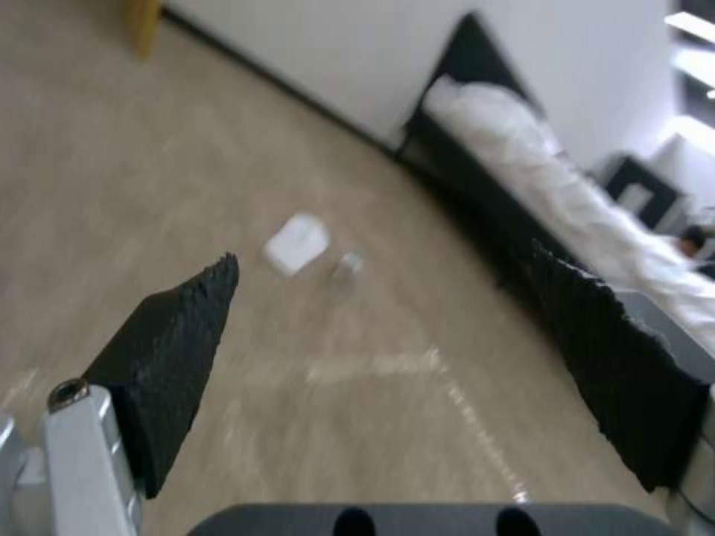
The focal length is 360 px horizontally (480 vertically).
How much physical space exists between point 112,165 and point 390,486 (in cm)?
65.1

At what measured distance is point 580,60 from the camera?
305.8 cm

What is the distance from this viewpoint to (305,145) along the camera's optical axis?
4.850ft

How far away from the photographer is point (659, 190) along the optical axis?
3927mm

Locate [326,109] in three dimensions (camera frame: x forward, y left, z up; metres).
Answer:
(2.012, 0.179, 0.664)

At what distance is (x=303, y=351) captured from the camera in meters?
0.65

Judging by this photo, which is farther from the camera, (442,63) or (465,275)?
(442,63)

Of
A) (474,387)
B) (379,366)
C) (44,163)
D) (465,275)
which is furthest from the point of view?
(465,275)

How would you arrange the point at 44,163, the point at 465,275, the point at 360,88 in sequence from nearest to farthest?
the point at 44,163, the point at 465,275, the point at 360,88

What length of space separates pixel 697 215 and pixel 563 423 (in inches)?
173.78

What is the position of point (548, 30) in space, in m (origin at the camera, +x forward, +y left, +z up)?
(2.655, -1.394, 1.312)

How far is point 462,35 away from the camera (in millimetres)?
2227

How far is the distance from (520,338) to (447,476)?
0.99 metres

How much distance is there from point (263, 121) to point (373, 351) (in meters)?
0.88

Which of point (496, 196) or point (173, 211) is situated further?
point (496, 196)

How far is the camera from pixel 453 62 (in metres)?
2.29

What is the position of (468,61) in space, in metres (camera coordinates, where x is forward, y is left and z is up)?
(2.345, -0.707, 1.007)

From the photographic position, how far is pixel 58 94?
2.322ft

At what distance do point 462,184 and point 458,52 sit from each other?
25.93 inches

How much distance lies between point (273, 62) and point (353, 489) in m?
1.62

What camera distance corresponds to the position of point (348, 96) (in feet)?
6.72

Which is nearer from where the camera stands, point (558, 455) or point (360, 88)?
point (558, 455)

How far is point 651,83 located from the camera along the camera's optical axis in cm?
394.0
